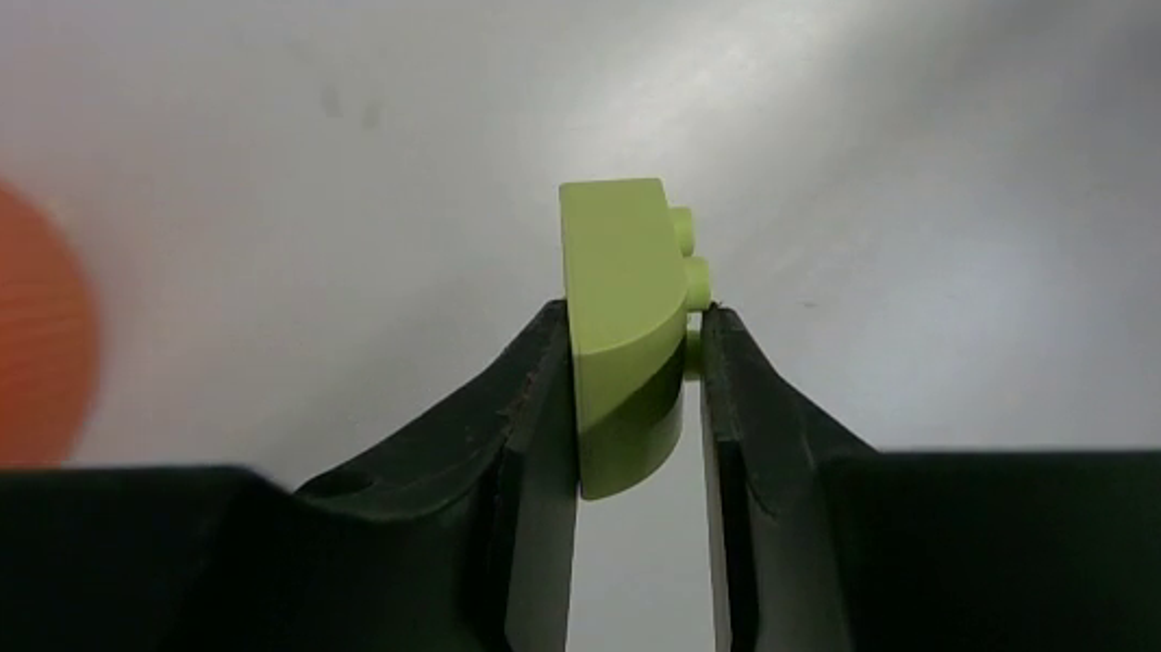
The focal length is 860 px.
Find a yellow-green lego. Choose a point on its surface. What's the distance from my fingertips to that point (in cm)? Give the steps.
Where the fingertips would meet: at (643, 324), depth: about 14.9 cm
Yellow-green lego: at (633, 272), depth: about 14.1 cm
Ahead = object depth - fingertip depth = 14.1 - 14.9 = -0.8 cm
Right of the fingertips: about -0.1 cm
Down from the fingertips: about -1.0 cm
Straight-line distance = sqrt(ahead^2 + right^2 + down^2) = sqrt((-0.8)^2 + (-0.1)^2 + (-1.0)^2) = 1.3 cm
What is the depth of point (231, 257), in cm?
32.2
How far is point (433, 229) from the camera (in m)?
0.339
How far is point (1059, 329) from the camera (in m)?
0.403
